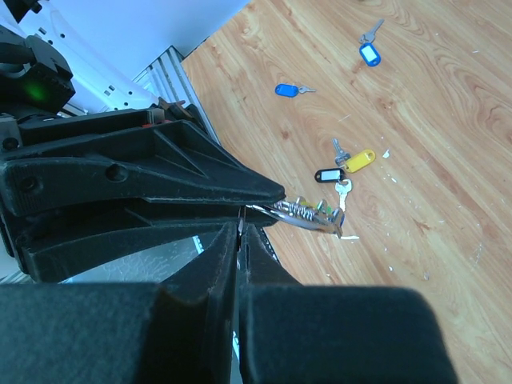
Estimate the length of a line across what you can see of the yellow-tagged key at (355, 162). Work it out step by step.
Real size ≈ 5.0 cm
Edges: (345, 169), (374, 152)
Size in pixels = sqrt((374 - 345)^2 + (169 - 152)^2) = 34 px
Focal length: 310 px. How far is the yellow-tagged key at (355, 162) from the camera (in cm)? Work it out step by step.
Distance from the camera = focal length * real size / size in pixels = 310 * 5.0 / 34 = 45.6 cm
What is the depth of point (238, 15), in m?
0.699
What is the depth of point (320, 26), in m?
0.586
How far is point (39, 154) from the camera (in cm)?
12.9
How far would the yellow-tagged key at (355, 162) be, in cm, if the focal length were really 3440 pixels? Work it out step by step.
Distance from the camera = focal length * real size / size in pixels = 3440 * 5.0 / 34 = 505.9 cm
